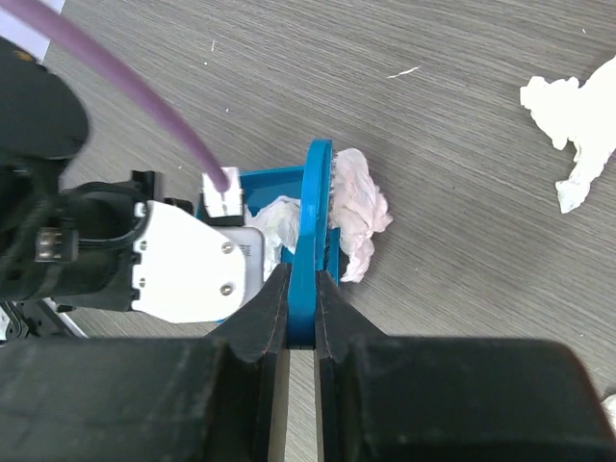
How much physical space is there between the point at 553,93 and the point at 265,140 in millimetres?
211

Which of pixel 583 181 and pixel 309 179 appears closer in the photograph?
pixel 309 179

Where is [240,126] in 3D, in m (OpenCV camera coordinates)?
(-0.062, -0.093, 0.338)

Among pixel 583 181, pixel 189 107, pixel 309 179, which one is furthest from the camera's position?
pixel 189 107

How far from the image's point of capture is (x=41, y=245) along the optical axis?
168 mm

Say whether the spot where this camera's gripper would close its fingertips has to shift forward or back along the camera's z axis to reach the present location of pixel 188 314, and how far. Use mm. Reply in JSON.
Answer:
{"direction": "forward", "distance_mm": 33}

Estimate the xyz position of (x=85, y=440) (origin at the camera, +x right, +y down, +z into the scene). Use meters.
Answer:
(-0.018, 0.016, 0.029)

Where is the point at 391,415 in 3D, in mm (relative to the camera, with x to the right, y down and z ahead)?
(7, 15, 31)

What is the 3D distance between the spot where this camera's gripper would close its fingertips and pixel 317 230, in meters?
0.022

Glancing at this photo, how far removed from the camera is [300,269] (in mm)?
127

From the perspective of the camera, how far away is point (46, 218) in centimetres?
15.2

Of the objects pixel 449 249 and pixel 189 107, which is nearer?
pixel 449 249

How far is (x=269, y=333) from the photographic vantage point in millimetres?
83

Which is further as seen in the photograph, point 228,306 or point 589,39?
point 589,39

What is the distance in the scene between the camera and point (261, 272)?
18.8 centimetres

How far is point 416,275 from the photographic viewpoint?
0.271 m

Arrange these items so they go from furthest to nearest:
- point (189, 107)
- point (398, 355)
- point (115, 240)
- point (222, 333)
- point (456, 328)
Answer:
1. point (189, 107)
2. point (456, 328)
3. point (115, 240)
4. point (222, 333)
5. point (398, 355)

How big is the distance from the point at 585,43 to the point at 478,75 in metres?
0.062

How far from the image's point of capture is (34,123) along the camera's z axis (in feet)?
0.382

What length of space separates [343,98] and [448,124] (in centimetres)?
8.4

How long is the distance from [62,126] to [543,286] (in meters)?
0.269

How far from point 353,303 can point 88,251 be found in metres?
0.183

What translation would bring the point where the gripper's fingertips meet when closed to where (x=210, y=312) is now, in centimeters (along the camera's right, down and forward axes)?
(-4.5, 2.1, 3.0)

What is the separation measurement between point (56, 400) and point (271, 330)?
0.185ft

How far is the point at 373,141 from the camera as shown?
288 millimetres

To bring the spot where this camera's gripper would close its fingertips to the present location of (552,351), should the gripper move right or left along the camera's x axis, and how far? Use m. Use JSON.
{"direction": "right", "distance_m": 0.025}

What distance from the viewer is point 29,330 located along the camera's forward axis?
437 mm
